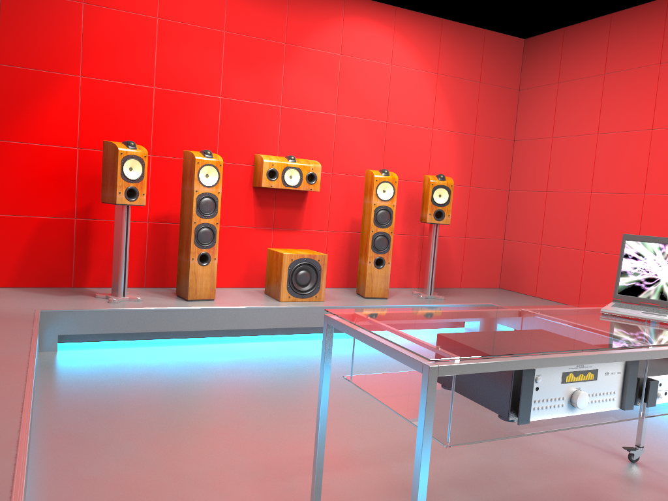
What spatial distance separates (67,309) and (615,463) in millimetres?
3013

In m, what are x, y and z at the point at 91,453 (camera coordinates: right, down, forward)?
(-0.92, 0.77, 2.19)

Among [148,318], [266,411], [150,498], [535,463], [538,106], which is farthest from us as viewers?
[538,106]

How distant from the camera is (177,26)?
4299 mm

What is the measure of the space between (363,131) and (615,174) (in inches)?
83.5

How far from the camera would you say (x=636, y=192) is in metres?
4.59

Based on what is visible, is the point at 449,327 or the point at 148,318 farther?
the point at 148,318

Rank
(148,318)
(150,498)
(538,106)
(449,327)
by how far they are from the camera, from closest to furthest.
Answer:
(449,327) < (150,498) < (148,318) < (538,106)

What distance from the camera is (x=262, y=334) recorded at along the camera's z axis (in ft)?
13.9

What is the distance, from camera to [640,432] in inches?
97.0

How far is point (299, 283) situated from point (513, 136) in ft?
9.55

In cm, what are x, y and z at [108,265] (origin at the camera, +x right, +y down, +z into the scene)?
(-166, 11, 427)

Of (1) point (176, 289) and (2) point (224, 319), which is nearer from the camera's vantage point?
(2) point (224, 319)

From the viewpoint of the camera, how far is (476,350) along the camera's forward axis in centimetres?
138

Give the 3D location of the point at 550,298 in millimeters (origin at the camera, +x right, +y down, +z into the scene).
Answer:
(1996, 443, 5341)

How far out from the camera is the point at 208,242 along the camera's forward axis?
4.03 m

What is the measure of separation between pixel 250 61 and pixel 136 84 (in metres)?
0.90

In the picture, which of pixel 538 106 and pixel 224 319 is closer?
pixel 224 319

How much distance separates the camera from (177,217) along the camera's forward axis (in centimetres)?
445

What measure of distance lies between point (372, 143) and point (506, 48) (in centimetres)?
177

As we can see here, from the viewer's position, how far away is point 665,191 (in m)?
4.37

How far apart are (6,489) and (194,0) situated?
12.5ft

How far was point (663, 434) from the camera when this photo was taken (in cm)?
284
